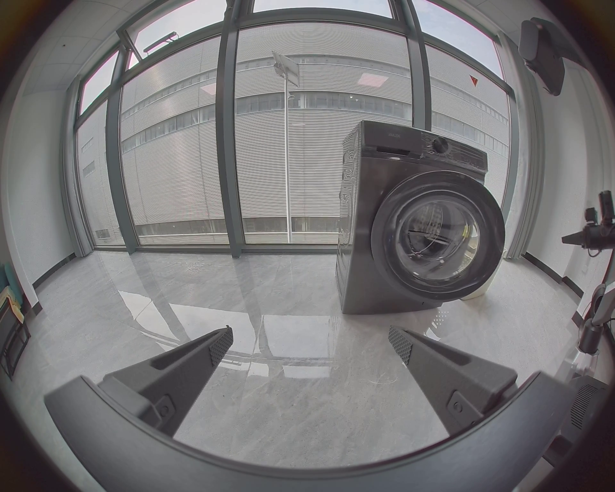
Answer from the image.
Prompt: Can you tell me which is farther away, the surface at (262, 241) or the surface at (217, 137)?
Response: the surface at (262, 241)

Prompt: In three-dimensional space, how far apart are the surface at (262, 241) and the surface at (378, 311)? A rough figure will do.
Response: approximately 1087 mm

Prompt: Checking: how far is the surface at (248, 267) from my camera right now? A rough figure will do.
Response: approximately 1211 mm

